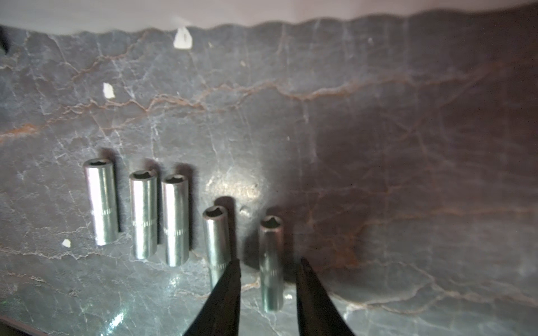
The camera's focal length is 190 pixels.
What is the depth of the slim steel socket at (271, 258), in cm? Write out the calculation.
Actual span ≈ 4.7 cm
Edges: (271, 215), (272, 311)
Apparent span = √((272 − 271)² + (311 − 215)²) = 96 px
Depth = focal length × actual span / apparent span = 190 × 4.7 / 96 = 9.3 cm
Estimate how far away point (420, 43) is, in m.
0.063
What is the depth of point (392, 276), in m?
0.087
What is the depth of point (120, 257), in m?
0.126
